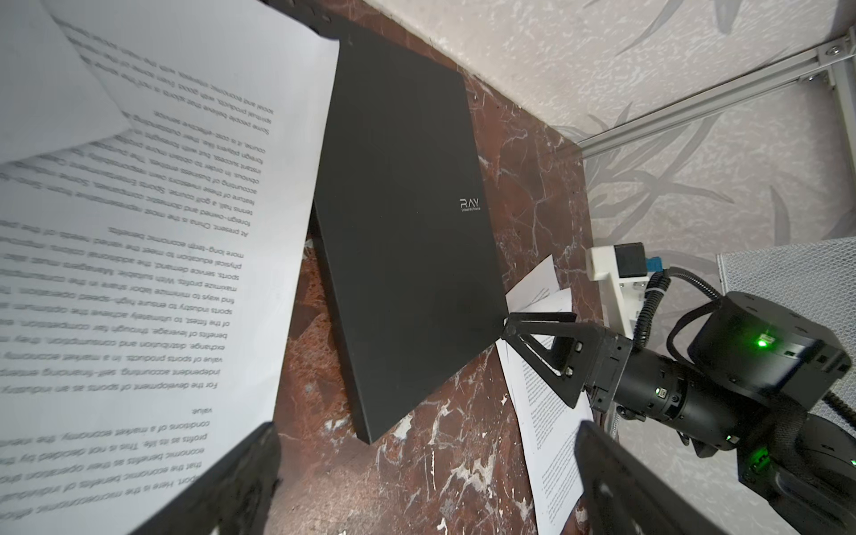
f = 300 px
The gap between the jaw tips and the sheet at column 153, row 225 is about 17.7 cm.
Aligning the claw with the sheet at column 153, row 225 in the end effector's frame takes 14.6 cm left and 3.3 cm up.
